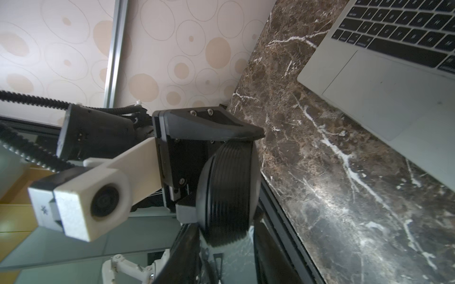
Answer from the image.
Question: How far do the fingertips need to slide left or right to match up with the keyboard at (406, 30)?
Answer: 25.3 cm to the right.

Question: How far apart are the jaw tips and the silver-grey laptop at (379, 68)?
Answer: 31.8 cm.

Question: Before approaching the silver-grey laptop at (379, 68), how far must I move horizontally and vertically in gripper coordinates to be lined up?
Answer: 23.3 cm to the right, then 7.2 cm up.

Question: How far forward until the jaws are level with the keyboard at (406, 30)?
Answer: 20.7 cm.

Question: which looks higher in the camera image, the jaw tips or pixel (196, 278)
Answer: The jaw tips.

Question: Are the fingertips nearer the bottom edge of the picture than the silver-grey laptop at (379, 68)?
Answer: Yes.

